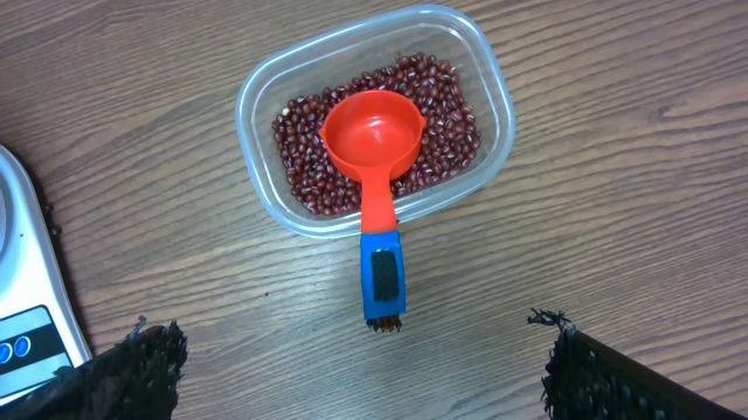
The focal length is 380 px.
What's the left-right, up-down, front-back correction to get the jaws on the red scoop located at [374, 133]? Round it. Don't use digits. right by zero centimetres, then up by one centimetre, then forward by nineteen centimetres
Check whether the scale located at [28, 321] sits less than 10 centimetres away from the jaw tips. no
